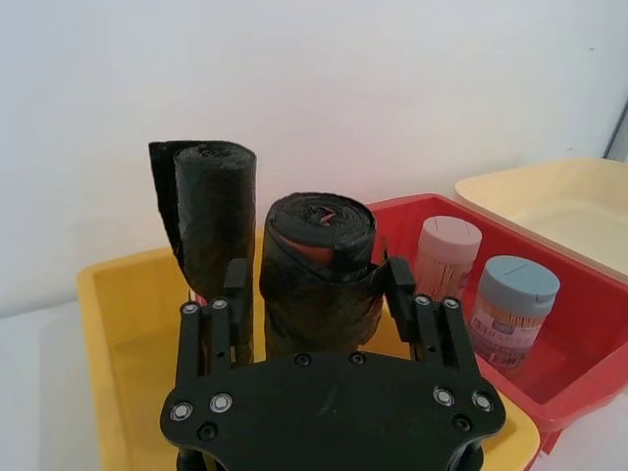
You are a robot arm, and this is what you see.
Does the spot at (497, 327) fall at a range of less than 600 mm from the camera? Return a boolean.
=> True
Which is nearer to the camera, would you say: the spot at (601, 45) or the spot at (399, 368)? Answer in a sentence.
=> It's the spot at (399, 368).
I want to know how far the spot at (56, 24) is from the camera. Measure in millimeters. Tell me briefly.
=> Close to 266 mm.
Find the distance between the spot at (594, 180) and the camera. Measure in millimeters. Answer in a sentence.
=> I'd say 594 mm.
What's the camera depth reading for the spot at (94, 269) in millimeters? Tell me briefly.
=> Around 270 mm.
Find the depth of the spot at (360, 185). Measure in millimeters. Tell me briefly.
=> Somewhere near 483 mm.
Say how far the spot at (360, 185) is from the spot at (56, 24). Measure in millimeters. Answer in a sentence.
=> I get 331 mm.
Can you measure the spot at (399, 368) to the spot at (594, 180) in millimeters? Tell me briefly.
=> roughly 647 mm
